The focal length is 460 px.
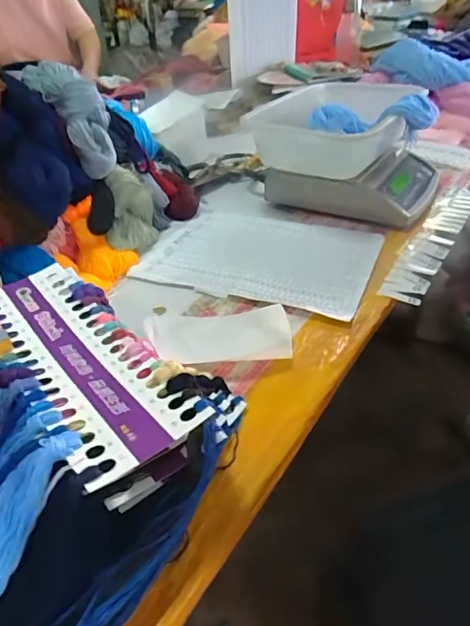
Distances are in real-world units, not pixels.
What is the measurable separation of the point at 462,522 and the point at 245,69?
1.260 metres

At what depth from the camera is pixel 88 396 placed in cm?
30.1

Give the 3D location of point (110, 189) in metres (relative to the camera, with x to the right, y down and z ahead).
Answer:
(-0.170, -0.169, 0.620)

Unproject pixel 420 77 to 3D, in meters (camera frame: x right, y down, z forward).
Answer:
(0.367, -0.466, 0.899)

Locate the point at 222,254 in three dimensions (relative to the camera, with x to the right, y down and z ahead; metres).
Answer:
(-0.018, -0.080, 0.623)

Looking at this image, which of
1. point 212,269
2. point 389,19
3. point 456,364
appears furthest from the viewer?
point 389,19

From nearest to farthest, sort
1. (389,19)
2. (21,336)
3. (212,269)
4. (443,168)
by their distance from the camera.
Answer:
(21,336)
(212,269)
(443,168)
(389,19)

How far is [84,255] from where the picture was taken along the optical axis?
0.588 meters

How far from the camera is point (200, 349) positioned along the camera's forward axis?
1.479 ft

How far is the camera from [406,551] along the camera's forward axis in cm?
44.3

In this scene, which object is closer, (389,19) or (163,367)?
(163,367)

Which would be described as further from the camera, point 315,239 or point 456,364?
point 456,364

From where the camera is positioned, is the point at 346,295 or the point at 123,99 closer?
the point at 346,295

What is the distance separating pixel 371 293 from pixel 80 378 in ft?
1.160

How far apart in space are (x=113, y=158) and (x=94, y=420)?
0.412 m

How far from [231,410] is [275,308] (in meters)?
0.131

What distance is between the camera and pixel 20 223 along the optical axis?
0.498 m

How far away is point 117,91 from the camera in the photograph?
1351 mm

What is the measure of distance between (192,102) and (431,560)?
0.846 meters

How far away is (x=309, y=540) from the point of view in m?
0.860

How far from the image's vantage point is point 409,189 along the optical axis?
67.5cm

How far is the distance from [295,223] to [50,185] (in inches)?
13.36

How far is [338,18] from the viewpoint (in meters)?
1.341
